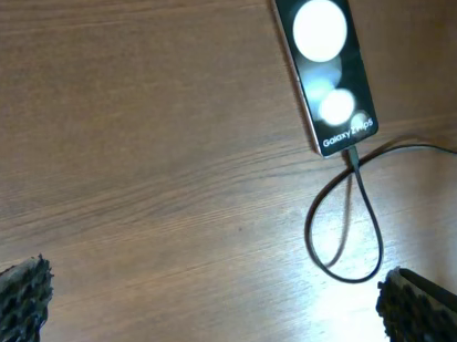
Distance from the claw tips to the phone at pixel [312, 7] is estimated at 29.4 cm.
